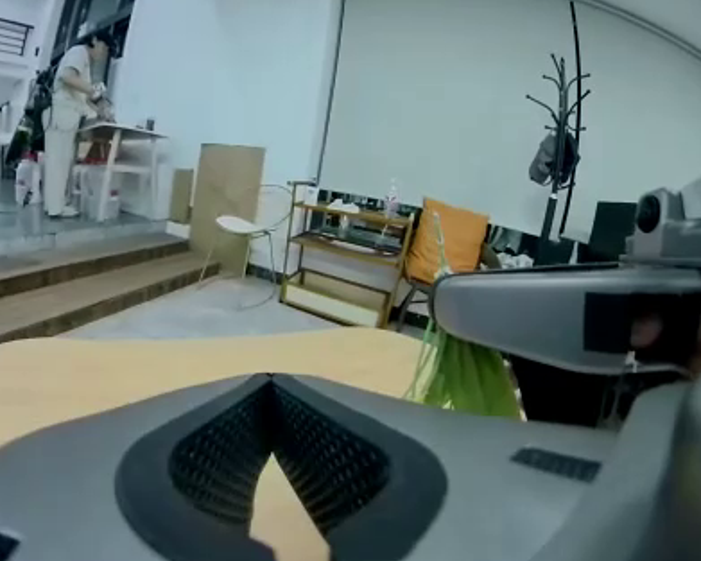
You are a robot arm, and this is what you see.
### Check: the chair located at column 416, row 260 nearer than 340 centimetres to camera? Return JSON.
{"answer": true}

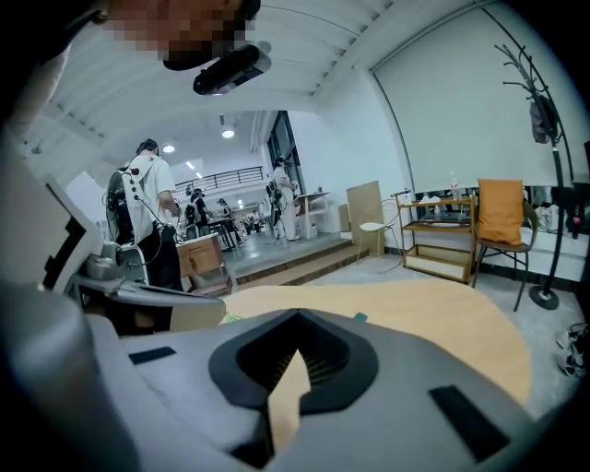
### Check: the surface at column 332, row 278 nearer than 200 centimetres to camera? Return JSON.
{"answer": true}

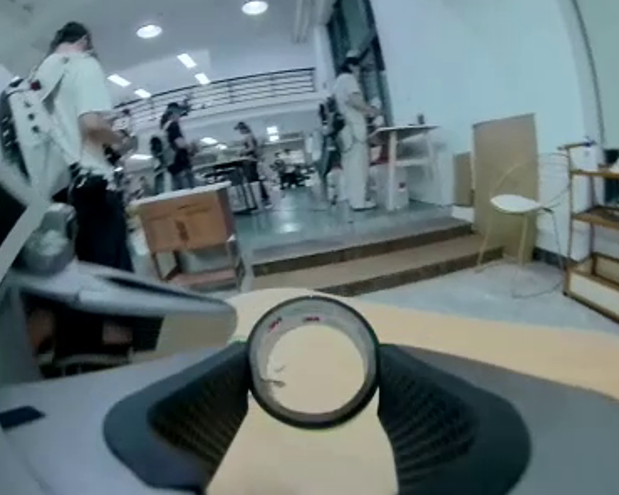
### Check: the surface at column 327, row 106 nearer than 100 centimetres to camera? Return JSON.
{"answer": false}

